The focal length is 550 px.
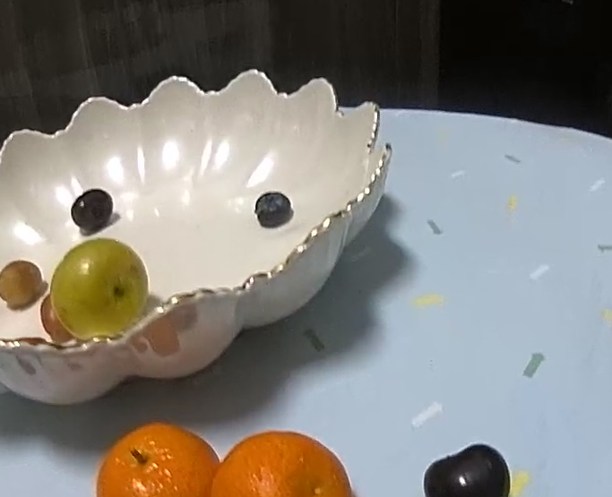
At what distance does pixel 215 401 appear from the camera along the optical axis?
0.731 feet

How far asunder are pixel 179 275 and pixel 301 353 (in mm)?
90

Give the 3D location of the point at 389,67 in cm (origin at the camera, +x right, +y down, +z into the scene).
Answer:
(10.8, -25.8, 74.5)

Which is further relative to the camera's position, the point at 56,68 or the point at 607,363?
the point at 56,68

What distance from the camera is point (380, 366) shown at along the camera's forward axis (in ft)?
0.74

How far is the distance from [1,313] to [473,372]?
25.5 cm

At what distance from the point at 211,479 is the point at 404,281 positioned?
15.0 centimetres

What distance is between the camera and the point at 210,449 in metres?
0.17

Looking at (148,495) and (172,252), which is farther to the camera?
(172,252)

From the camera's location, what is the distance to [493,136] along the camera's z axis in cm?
41.3

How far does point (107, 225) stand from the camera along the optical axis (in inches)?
13.76

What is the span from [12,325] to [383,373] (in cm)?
20.4

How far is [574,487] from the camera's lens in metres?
0.16

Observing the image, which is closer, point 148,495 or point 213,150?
point 148,495

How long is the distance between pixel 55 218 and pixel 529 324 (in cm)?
30.6

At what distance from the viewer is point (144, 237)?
33.2 centimetres

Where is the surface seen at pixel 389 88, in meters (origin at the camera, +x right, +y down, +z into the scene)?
(0.111, -0.232, 0.762)

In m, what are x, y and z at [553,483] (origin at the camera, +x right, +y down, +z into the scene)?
(0.086, 0.080, 0.165)

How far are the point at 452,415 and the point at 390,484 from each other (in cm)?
4.0

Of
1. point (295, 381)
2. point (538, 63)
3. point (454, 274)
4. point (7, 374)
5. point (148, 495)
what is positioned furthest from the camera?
point (538, 63)

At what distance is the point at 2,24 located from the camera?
52.6 centimetres

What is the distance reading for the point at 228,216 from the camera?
0.34 metres

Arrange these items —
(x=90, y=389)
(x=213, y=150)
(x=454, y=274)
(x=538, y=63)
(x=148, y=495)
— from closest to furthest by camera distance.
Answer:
(x=148, y=495) < (x=90, y=389) < (x=454, y=274) < (x=213, y=150) < (x=538, y=63)
